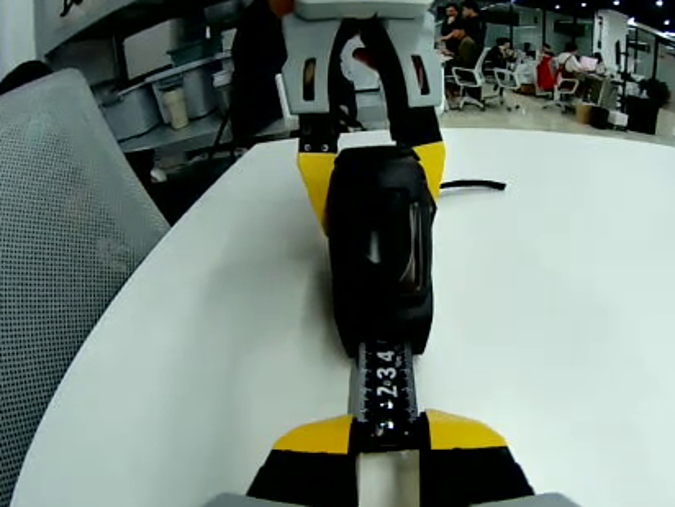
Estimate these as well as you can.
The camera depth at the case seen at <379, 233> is 5.4 in.
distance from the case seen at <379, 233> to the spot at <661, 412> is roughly 6.4 in
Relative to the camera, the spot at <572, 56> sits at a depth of 132.5 in.
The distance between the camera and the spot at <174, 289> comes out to 9.2 in.
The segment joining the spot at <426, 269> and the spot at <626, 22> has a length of 252.8 in.
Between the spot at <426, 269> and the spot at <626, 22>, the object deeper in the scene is the spot at <626, 22>.
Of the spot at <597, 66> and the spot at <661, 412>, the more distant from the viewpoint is the spot at <597, 66>.
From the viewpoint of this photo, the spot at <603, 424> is 4.1 in away.
